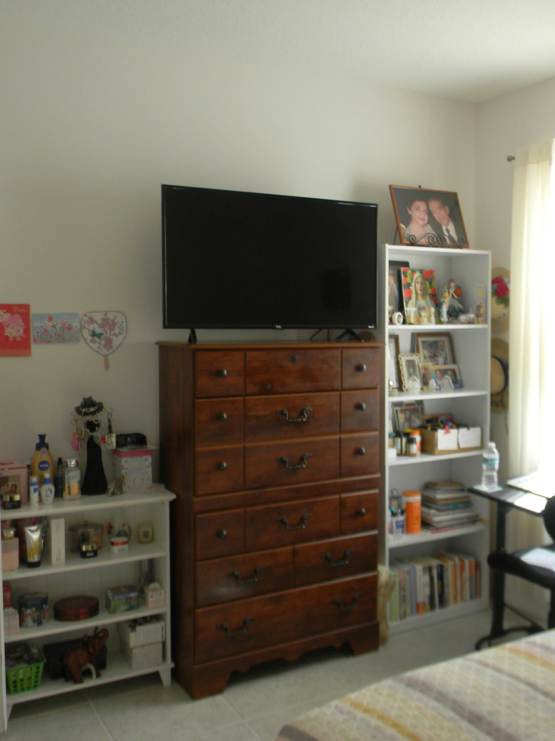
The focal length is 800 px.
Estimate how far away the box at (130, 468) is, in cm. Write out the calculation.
Edges: (132, 449), (132, 493)
True span ≈ 17.8 cm
Apparent span = 493 - 449 = 44 px
Distance = focal length · true span / apparent span = 800 · 17.8 / 44 = 323.6 cm
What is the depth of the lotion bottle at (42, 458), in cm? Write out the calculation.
Edges: (44, 433), (41, 483)
True span ≈ 18.7 cm
Apparent span = √((44 - 41)² + (483 - 433)²) = 50 px
Distance = focal length · true span / apparent span = 800 · 18.7 / 50 = 299.2 cm
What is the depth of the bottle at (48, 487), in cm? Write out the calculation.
Edges: (46, 474), (46, 504)
True span ≈ 11.2 cm
Apparent span = 504 - 474 = 30 px
Distance = focal length · true span / apparent span = 800 · 11.2 / 30 = 298.7 cm
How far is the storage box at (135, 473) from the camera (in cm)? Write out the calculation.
Edges: (133, 449), (133, 493)
True span ≈ 17.8 cm
Apparent span = 493 - 449 = 44 px
Distance = focal length · true span / apparent span = 800 · 17.8 / 44 = 323.6 cm
